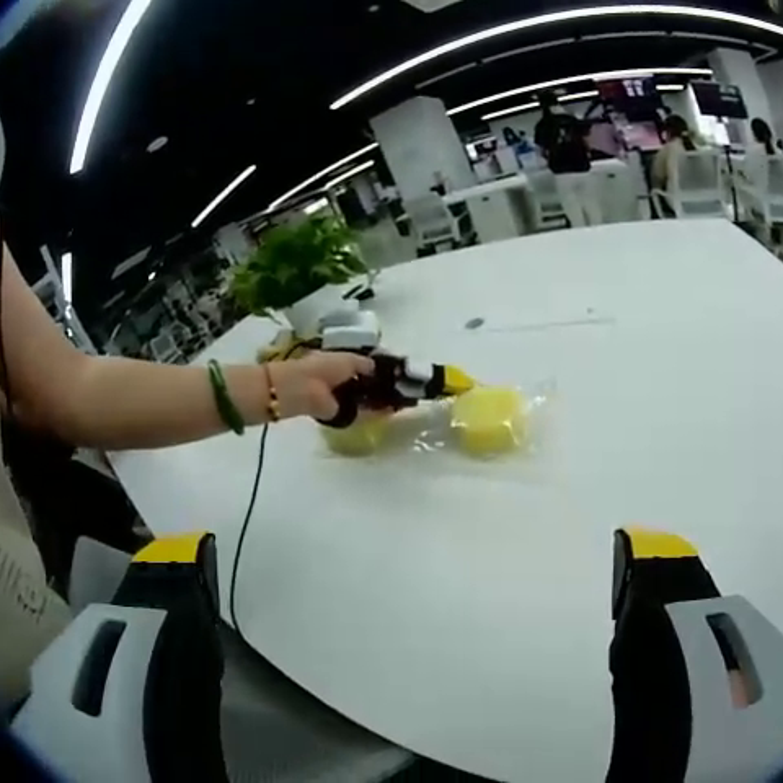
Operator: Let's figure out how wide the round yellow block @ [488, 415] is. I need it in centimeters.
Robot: approximately 8.0 cm
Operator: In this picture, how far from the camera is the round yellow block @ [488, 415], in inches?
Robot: approximately 14.1 in
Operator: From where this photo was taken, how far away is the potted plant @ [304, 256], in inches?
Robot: approximately 30.2 in
